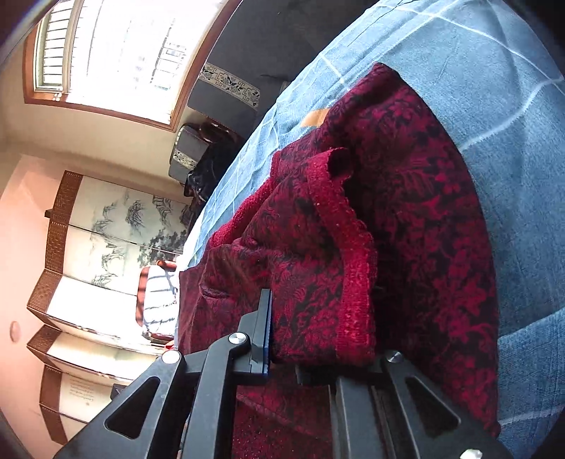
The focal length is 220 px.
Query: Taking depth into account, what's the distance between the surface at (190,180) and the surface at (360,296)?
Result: 1.173 metres
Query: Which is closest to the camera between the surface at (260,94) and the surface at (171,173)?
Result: the surface at (260,94)
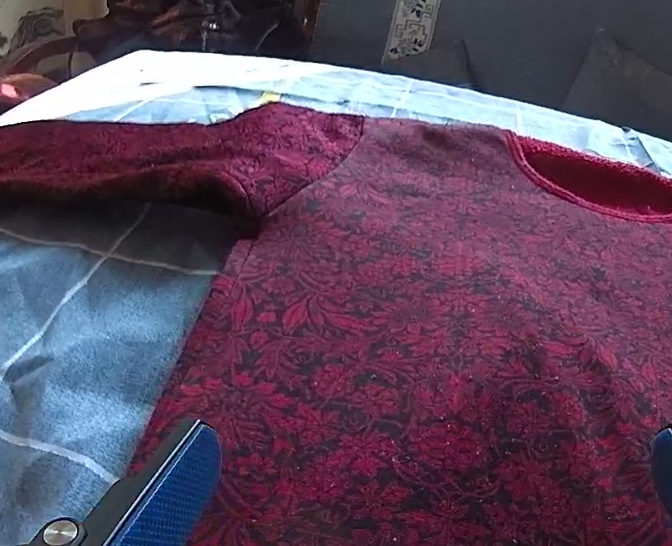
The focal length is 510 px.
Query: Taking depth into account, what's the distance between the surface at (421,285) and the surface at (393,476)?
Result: 0.106 metres
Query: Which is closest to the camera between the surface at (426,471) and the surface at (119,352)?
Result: the surface at (426,471)
